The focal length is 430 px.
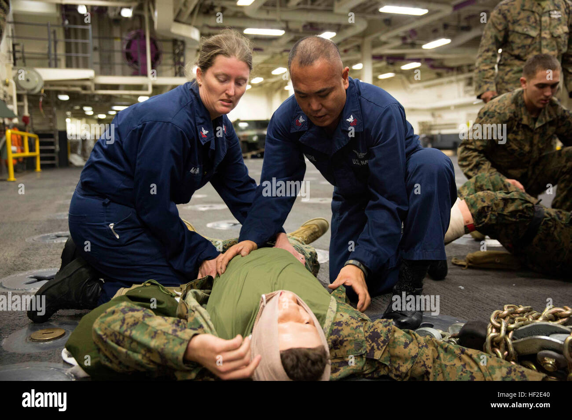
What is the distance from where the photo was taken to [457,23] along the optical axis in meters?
13.7

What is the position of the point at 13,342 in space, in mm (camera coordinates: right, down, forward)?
(-1005, 489, 1601)

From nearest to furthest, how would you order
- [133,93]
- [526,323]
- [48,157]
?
1. [526,323]
2. [133,93]
3. [48,157]

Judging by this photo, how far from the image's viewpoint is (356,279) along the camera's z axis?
5.33 ft

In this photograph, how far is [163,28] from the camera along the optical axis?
34.0 feet

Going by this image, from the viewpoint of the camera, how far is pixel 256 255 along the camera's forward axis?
1722mm

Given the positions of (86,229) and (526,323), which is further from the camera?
(86,229)

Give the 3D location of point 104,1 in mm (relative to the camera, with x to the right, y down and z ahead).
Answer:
(-4546, -5228, 10852)

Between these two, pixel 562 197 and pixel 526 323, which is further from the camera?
pixel 562 197

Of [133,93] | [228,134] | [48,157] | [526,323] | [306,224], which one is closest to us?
[526,323]

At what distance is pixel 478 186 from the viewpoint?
254 cm

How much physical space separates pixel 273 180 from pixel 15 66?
11.2 metres

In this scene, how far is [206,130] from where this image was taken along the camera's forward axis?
6.28 ft

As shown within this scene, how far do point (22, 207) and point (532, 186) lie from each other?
518 cm

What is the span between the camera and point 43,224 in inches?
156

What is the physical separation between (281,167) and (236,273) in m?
0.68

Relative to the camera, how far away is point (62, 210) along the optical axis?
15.6ft

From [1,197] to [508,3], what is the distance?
6345 millimetres

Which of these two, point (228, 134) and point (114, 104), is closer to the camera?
point (228, 134)

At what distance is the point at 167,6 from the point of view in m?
9.64

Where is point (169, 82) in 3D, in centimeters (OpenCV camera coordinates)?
(-317, -346, 1180)

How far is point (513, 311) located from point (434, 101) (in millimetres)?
22422

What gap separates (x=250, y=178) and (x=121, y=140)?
0.73 m
